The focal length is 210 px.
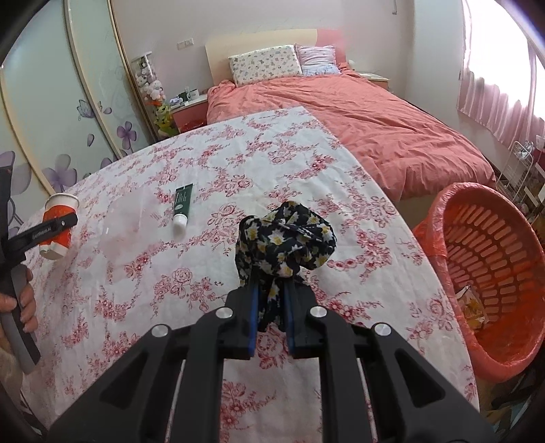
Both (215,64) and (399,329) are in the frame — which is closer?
(399,329)

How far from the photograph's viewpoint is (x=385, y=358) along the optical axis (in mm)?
48

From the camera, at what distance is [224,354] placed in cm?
6.0

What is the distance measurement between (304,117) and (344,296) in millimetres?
333

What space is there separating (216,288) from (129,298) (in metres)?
0.095

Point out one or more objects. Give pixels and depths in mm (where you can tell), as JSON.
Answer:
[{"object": "green tube", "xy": [182, 208], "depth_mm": 220}, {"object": "table", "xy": [170, 272], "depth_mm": 176}, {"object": "bunched black floral cloth", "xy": [284, 240], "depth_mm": 102}, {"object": "pink cover", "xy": [374, 115], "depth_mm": 939}, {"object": "orange trash basket", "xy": [491, 272]}]

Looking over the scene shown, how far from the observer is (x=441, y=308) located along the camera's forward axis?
0.379 ft

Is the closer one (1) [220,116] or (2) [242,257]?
(2) [242,257]

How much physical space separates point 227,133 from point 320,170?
0.205 meters

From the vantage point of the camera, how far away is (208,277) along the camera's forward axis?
168 millimetres

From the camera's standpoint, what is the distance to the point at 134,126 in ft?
5.542

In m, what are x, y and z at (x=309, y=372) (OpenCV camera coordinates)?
(0.025, 0.099, 0.110)

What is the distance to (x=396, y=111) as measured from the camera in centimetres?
98.3

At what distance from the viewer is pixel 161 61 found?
60.27 inches

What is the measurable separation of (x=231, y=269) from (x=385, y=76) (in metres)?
3.192

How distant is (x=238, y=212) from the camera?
214 mm

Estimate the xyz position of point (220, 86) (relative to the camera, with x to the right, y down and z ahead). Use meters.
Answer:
(-0.484, -1.293, 1.646)
